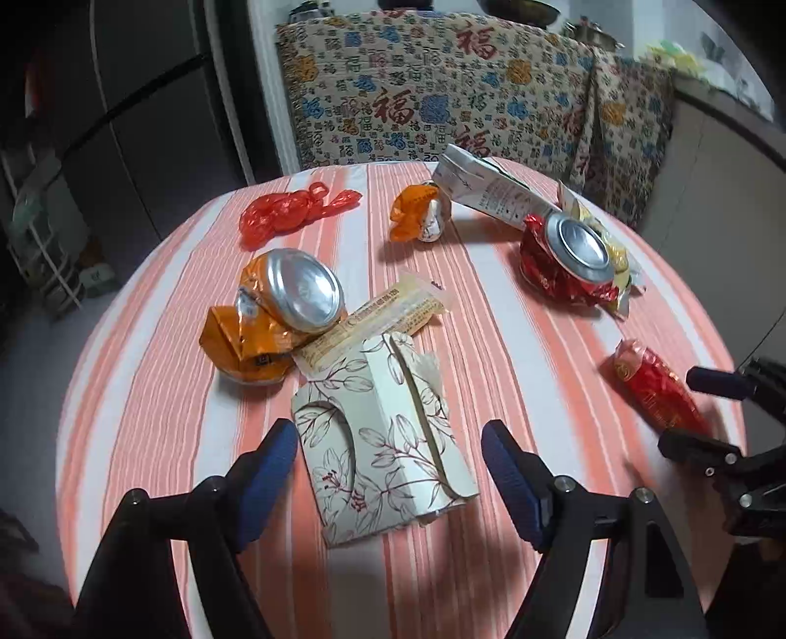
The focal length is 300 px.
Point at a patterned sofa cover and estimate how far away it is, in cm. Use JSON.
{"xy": [442, 93], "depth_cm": 64.8}
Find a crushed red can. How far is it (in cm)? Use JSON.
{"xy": [570, 256], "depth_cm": 17.5}
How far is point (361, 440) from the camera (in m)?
0.120
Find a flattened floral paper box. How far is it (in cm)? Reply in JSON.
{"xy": [387, 442], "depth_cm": 11.4}
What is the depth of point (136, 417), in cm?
15.9
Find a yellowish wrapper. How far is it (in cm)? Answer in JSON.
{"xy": [378, 314], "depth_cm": 17.7}
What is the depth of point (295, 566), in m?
0.111
